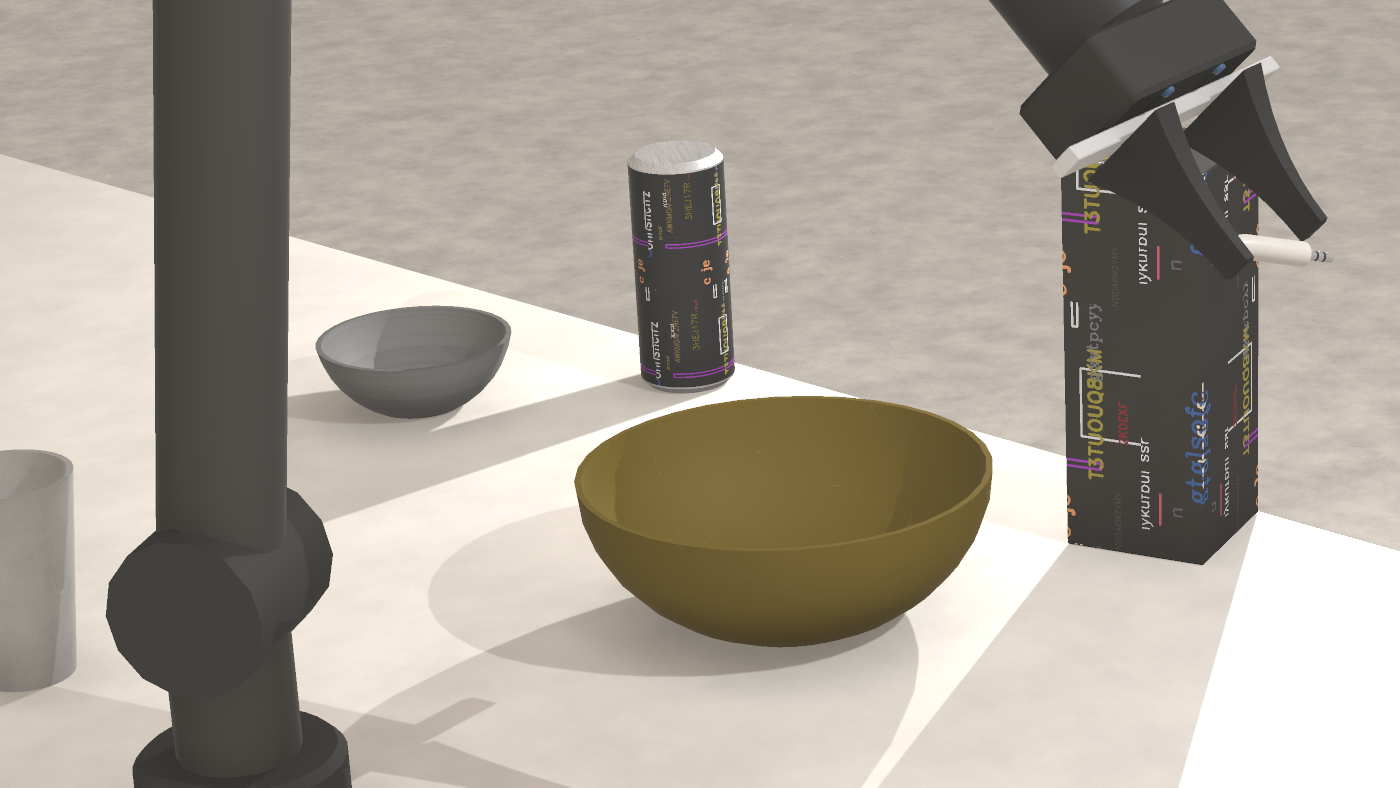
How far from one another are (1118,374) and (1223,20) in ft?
1.332

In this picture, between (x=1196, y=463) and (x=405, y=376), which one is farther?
(x=405, y=376)

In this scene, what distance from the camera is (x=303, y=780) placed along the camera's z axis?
1417mm

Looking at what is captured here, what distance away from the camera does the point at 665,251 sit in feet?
6.207

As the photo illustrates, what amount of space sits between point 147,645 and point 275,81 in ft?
0.792

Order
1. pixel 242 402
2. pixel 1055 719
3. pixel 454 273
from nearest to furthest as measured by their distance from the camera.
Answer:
pixel 242 402
pixel 1055 719
pixel 454 273

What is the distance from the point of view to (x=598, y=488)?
5.396ft

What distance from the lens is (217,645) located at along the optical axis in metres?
1.385

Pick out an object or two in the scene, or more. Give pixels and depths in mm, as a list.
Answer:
- plug [1283, 251]: 1235 mm
- bowl [415, 343]: 1966 mm

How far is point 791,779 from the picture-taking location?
1469mm

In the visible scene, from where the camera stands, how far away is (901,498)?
1678mm

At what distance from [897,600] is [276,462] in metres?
0.319

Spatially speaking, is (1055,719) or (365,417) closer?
(1055,719)

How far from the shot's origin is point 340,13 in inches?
234.55

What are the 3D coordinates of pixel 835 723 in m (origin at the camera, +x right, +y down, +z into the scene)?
(0.060, 0.145, 1.518)

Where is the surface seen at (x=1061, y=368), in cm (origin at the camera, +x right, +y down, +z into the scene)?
(43.0, -3.0, 408.7)

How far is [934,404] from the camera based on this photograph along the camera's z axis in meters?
3.996
